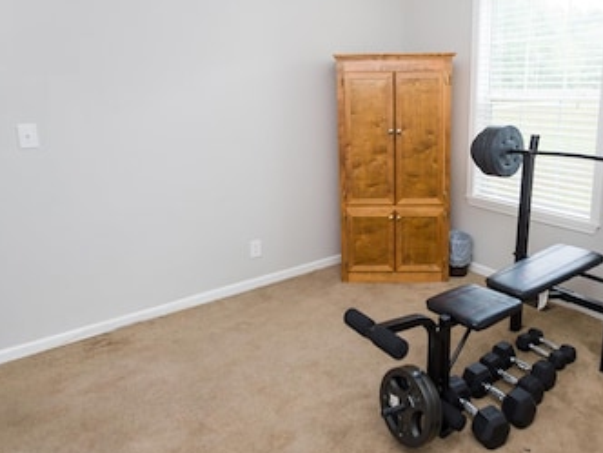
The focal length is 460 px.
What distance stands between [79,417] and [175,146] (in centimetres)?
145

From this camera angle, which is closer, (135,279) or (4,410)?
(4,410)

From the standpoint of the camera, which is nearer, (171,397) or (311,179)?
(171,397)

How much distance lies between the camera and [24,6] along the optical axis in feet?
7.80

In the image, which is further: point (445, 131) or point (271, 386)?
point (445, 131)

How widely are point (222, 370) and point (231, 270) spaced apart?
2.91ft

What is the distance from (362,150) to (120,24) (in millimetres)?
1620

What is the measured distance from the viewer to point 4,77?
2425 mm

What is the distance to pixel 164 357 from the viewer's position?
8.79ft

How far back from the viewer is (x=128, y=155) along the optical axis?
2788mm

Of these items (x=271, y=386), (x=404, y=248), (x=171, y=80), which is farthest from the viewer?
(x=404, y=248)

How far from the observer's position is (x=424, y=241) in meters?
3.24

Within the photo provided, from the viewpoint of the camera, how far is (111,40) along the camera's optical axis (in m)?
2.59

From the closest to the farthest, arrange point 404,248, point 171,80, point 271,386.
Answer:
point 271,386 → point 171,80 → point 404,248

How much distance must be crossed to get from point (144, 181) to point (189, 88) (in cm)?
61

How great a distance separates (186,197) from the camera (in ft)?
9.88

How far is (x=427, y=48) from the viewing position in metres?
3.32

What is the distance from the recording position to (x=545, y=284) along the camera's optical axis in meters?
1.91

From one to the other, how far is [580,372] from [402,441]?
1.04 m

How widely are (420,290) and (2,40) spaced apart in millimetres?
2753

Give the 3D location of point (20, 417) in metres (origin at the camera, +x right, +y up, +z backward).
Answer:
(-1.17, -0.79, -2.33)

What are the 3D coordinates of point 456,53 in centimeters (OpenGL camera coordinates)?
(112, 124, -304)

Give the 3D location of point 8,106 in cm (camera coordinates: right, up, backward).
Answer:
(-141, 62, -247)
